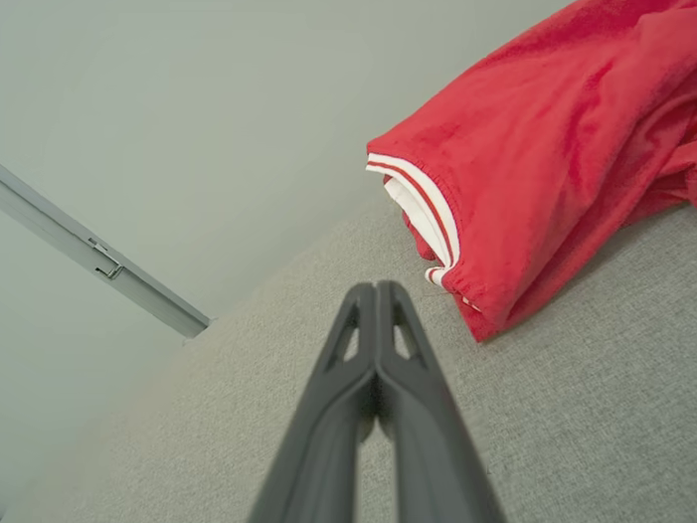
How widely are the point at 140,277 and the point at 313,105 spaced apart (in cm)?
42.9

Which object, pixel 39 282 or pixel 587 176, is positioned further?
pixel 39 282

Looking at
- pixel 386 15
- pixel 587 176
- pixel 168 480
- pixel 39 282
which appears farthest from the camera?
pixel 39 282

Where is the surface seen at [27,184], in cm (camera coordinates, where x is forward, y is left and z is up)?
(73.5, 48.1, 11.6)

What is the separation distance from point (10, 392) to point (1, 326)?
0.18 meters

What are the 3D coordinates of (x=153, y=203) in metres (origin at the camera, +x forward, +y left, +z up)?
(0.771, 0.304, 0.091)

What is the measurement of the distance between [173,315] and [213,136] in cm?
35.4

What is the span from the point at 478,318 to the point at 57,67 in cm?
66.8

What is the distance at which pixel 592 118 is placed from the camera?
0.22 m

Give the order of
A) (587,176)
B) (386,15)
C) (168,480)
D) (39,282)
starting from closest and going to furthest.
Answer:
(587,176) → (168,480) → (386,15) → (39,282)

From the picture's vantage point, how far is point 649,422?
171mm

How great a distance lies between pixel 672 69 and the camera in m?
0.20

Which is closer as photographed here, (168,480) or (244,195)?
(168,480)

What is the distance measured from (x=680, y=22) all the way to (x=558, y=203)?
97 mm

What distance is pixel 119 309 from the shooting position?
34.65 inches

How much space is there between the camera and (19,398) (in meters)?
0.99

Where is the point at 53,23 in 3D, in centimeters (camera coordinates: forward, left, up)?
(61.3, 37.3, 30.1)

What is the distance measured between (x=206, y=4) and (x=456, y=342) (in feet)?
1.84

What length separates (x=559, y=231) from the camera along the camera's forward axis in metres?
0.22

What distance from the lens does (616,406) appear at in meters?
0.18

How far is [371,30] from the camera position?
0.63 meters

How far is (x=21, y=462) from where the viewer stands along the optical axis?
1110mm
